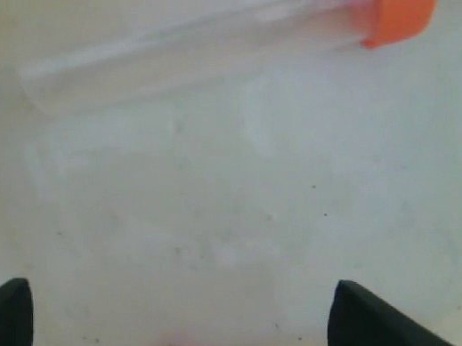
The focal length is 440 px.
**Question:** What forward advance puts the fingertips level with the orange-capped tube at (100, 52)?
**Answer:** Looks like 38 mm.

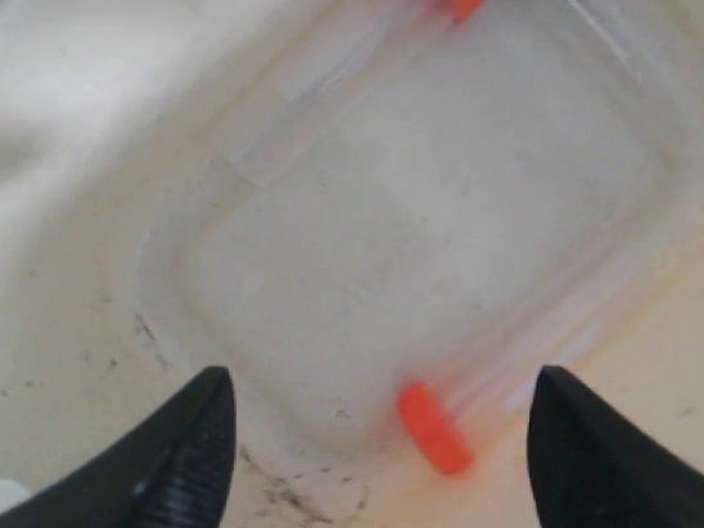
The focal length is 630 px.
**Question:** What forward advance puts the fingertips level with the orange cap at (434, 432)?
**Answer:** Looks like 106 mm.

